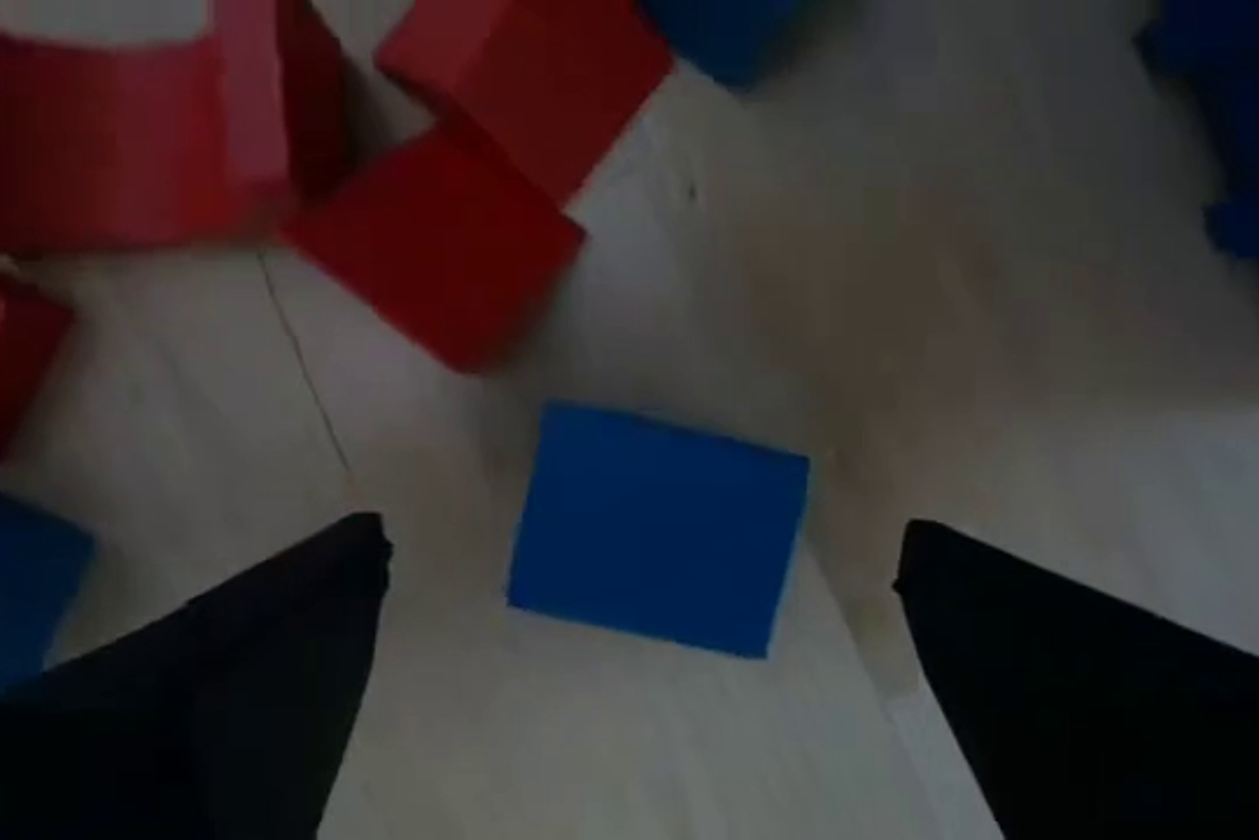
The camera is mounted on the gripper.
Tell me if the blue block seen at x=658, y=530 would slide into a 2 cm opening without touching the sides. (Y/N)
N.
Can you tell how far the blue block seen at x=658, y=530 is from the camera? I need it in cm.
10.7 cm.
